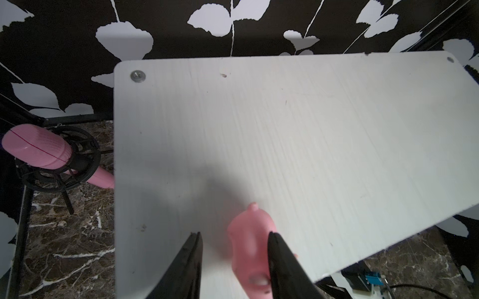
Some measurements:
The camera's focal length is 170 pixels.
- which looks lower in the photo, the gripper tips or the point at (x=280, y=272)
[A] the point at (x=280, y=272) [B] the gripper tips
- [A] the point at (x=280, y=272)
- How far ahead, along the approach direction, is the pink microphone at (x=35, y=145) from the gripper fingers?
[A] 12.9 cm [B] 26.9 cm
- [A] 12.9 cm
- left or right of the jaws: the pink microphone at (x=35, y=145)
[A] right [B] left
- [B] left
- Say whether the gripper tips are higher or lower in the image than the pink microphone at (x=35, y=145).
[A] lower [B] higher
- [A] lower
